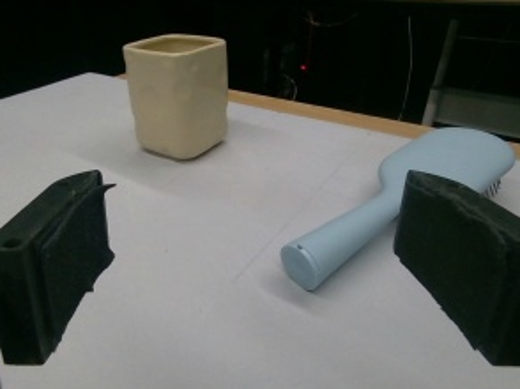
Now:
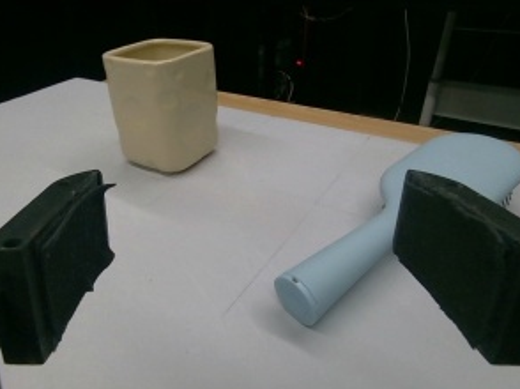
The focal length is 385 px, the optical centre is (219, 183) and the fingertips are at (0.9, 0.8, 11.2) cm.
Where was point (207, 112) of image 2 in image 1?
[219, 103]
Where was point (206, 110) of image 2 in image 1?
[218, 102]
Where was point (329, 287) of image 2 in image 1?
[331, 256]
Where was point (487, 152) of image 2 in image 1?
[476, 147]
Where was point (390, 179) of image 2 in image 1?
[387, 167]
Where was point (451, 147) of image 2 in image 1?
[443, 141]
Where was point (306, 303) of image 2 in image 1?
[310, 268]
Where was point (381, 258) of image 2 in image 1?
[378, 234]
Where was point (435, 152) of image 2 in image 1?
[429, 146]
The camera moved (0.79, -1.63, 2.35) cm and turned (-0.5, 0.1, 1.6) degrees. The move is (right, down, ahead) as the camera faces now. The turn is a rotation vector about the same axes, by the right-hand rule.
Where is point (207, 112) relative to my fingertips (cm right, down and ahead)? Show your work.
Same point in image 1: (219, 103)
Lens distortion: small
Without the rotation = (219, 103) rotated by (0.5, -0.1, -1.6) degrees = (216, 100)
Parallax in y = 100 − 112 = -12 px
Pixels from centre = 100 − 183 = -83 px
Depth = (focal length × move down − pixels from centre × move ahead) ÷ parallax = (385 × (-1.63) − (-83) × 2.35) ÷ (-12) = (-627.55 − (-195.05)) ÷ (-12) = -432.5 ÷ (-12) = 36.0 cm
Right of the camera = (x − centre x) × depth ÷ focal length = (207 − 219) × 36.0 ÷ 385 = -1.1 cm
Down from the camera = (y − centre y) × depth ÷ focal length = (112 − 183) × 36.0 ÷ 385 = -6.6 cm
Offset = (right, down, depth) − fingertips = (-1.1, -6.6, 36.0) − (0.9, 0.8, 11.2) = (-2.0, -7.4, 24.8) cm
Between the fingers? no
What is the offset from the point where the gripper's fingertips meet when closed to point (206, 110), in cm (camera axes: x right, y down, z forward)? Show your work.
Same point in image 1: (218, 102)
Lens distortion: small, but the point shifts too little to triangulate reliably
Estimated depth ≈ 35.8 cm
Right of the camera = (x − centre x) × depth ÷ focal length = (206 − 219) × 35.8 ÷ 385 = -1.2 cm
Down from the camera = (y − centre y) × depth ÷ focal length = (110 − 183) × 35.8 ÷ 385 = -6.8 cm
Offset = (right, down, depth) − fingertips = (-1.2, -6.8, 35.8) − (0.9, 0.8, 11.2) = (-2.1, -7.6, 24.6) cm
Between the fingers? no
